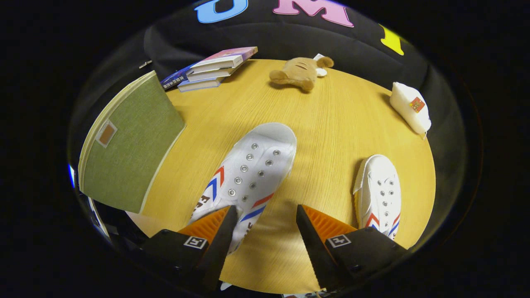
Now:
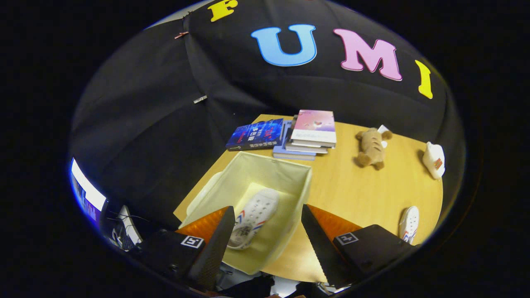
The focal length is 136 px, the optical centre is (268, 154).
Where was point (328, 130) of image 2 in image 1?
[233, 55]
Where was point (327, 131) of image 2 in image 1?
[232, 55]
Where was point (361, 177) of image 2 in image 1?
[273, 99]
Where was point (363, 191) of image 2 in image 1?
[270, 113]
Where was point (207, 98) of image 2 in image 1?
[152, 62]
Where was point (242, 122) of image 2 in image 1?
hidden
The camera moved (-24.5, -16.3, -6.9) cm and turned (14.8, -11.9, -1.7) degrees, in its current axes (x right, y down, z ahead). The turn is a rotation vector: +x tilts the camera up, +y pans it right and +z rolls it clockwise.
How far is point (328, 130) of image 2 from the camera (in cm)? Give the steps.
In image 1: (233, 55)
Lens distortion: too large to triangulate
Estimated depth ≈ 46.7 cm
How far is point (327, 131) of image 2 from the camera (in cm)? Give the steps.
In image 1: (232, 55)
Lens distortion: too large to triangulate
Estimated depth ≈ 46.3 cm
